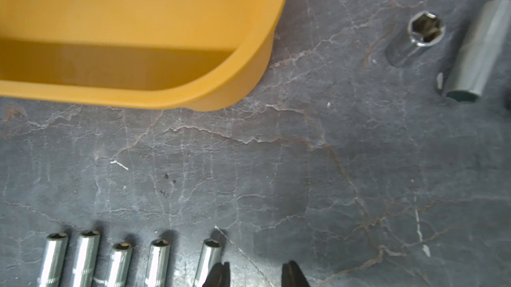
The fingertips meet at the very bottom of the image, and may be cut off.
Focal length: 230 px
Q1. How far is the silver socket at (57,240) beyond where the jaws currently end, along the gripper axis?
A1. 4.4 cm

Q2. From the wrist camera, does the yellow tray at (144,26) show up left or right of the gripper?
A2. left

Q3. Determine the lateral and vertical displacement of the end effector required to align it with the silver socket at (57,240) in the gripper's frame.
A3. left 13.3 cm and down 3.2 cm

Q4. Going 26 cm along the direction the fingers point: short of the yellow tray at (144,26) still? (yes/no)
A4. no

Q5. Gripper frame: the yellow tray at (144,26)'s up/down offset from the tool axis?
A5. up 8.7 cm

